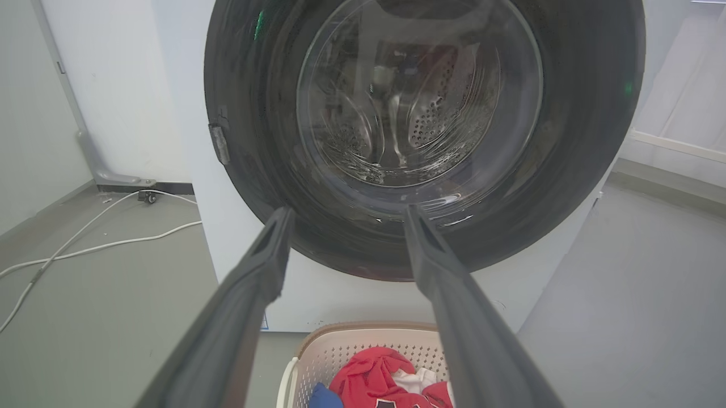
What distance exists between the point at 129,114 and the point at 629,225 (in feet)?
6.047

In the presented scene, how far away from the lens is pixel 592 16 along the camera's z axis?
264mm

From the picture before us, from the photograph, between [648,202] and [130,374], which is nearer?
[130,374]

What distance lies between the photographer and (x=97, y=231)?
2.804 ft

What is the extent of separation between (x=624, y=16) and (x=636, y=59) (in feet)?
0.155

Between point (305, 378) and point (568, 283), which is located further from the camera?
point (568, 283)

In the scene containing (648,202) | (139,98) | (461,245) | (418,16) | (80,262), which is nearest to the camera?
(418,16)

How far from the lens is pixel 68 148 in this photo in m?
0.875

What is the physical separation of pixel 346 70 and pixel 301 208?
0.616 ft

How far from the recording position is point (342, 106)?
37.2 centimetres

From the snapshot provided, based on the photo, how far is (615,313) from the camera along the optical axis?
0.680m

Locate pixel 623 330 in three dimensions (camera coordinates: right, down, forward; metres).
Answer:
(0.636, 0.325, 0.637)

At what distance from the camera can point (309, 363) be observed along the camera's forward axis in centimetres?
44.4

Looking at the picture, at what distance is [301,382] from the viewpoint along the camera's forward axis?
1.383 feet

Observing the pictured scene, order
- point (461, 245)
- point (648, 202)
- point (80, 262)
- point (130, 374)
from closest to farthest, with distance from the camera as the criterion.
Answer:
point (461, 245), point (130, 374), point (80, 262), point (648, 202)

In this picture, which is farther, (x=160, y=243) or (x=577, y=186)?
(x=160, y=243)

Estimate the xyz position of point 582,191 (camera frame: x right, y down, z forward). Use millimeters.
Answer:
(288, -5, 353)

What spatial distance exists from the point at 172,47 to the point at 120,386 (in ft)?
1.951

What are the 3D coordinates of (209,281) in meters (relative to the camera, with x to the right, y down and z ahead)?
(-0.385, 0.221, 0.712)

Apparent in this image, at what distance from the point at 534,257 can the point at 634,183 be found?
1341 millimetres

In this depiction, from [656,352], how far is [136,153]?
63.22 inches

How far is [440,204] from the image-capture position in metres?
0.427

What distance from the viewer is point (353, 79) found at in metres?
0.355
